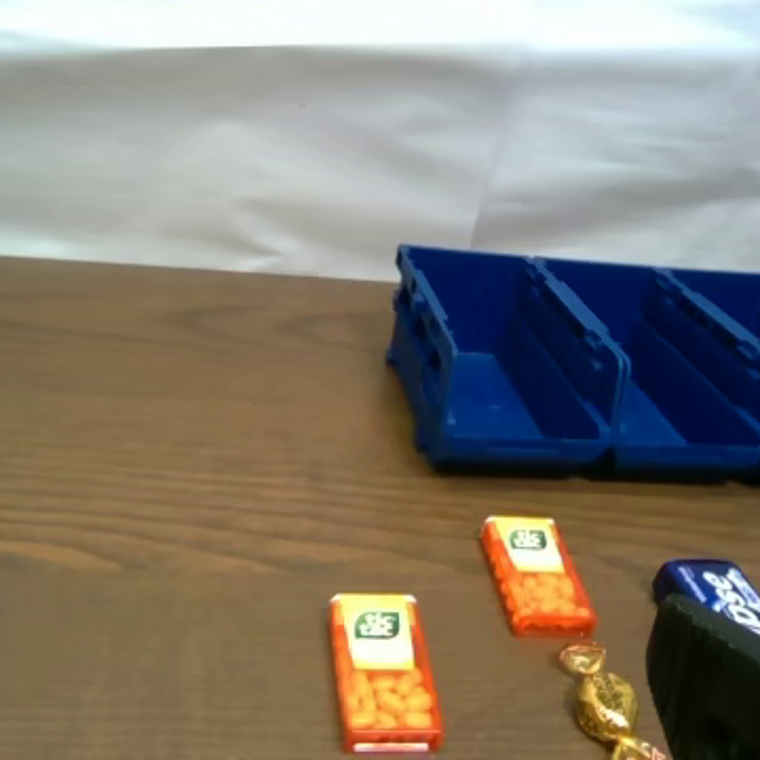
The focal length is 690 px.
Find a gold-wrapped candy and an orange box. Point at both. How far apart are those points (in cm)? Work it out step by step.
Gold-wrapped candy: at (606, 697), depth ≈ 28.6 cm
Orange box: at (387, 689), depth ≈ 26.9 cm
Offset across the image ≈ 9.5 cm
Depth offset = 28.6 − 26.9 = 1.7 cm
Total distance = √(offset across the image² + depth offset²) = √(9.5² + 1.7²) = 9.7 cm
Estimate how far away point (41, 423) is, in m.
0.408
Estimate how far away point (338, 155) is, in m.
0.588
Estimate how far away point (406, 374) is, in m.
0.475
